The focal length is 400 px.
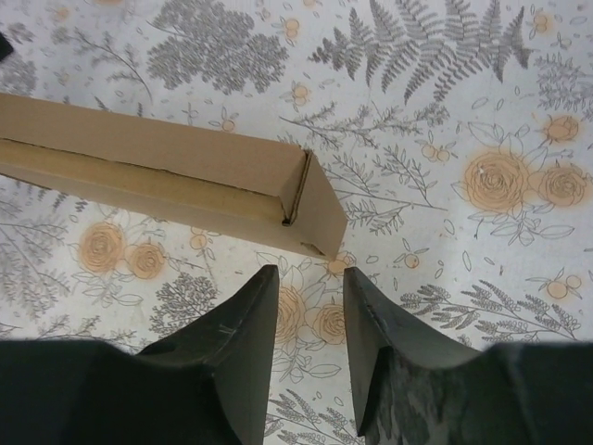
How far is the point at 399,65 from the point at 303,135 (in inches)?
3.46

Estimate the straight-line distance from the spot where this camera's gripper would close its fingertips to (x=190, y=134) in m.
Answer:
0.071

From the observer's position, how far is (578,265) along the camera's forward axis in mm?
239

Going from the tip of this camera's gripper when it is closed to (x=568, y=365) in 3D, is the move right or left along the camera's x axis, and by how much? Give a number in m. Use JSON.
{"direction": "right", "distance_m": 0.017}

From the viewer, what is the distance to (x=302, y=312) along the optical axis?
10.59 inches

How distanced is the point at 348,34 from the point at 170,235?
0.669 ft

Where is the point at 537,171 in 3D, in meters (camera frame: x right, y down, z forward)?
(0.159, -0.034, 0.256)

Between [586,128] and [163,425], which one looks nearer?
[163,425]

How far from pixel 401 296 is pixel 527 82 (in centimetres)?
17.1

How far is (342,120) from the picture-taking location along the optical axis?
29.2 cm

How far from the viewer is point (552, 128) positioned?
0.853 ft

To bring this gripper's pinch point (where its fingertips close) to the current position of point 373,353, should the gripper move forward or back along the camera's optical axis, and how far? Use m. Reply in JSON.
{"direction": "back", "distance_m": 0.078}

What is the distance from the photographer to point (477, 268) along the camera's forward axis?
25.2 cm

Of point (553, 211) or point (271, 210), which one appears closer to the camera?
point (271, 210)

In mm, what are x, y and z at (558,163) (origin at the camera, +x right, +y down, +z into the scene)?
(172, -39, 254)

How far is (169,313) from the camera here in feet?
0.946

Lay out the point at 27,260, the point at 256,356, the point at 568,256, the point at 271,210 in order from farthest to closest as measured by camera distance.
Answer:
the point at 27,260
the point at 568,256
the point at 271,210
the point at 256,356

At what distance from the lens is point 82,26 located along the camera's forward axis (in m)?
0.363

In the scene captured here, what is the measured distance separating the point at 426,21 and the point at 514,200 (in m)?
0.148

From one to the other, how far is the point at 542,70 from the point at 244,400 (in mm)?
299

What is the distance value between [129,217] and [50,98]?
0.456 feet

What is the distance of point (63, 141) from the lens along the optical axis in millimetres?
164

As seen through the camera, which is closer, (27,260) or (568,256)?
(568,256)

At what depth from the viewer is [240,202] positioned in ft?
0.477

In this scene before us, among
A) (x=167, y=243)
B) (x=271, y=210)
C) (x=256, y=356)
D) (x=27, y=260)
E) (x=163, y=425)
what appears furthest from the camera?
(x=27, y=260)

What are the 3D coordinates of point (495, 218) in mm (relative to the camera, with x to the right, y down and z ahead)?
(130, -3, 256)

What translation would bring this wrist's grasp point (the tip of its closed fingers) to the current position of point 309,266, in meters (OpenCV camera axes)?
(0.004, 0.010, 0.125)
